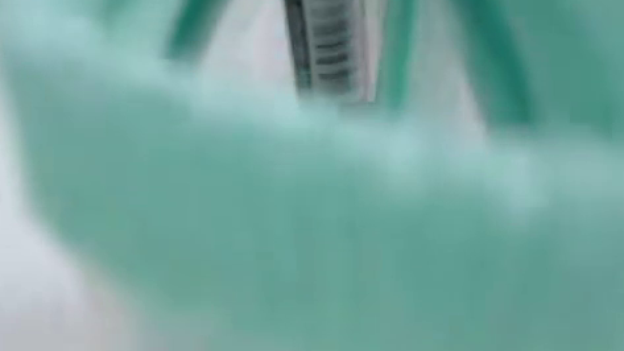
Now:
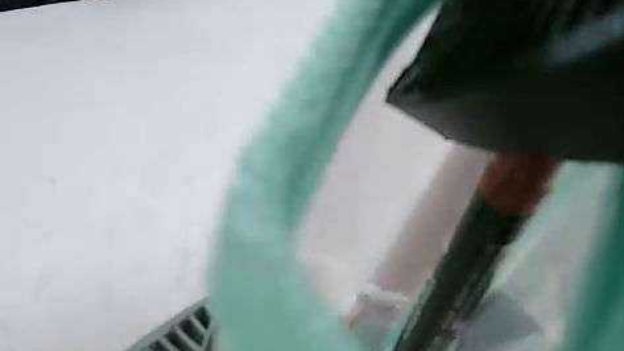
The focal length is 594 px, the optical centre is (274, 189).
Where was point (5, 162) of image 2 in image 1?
out of view
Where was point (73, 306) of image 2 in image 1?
[28, 325]
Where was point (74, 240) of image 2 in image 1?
[27, 255]
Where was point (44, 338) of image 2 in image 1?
out of view
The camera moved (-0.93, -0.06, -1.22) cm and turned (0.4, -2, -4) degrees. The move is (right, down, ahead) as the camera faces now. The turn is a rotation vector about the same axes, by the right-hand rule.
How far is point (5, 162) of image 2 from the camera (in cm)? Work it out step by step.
Match in image 1: out of view, so can't triangulate
Estimated depth ≈ 34.4 cm
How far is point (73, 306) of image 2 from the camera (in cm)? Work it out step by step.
Match in image 1: (28, 325)
Lens distortion: small
Without the rotation = (28, 325) rotated by (-0.4, 2, 4) degrees = (43, 311)
Shift in x = 43 - 73 = -30 px
Pixels from centre = 43 - 274 = -231 px
Depth = (focal length * move right - pixels from centre * move ahead) / shift = (594 * (-0.93) - (-231) * (-1.22)) / (-30) = (-552.42 - 281.82) / (-30) = -834.24 / (-30) = 27.8 cm
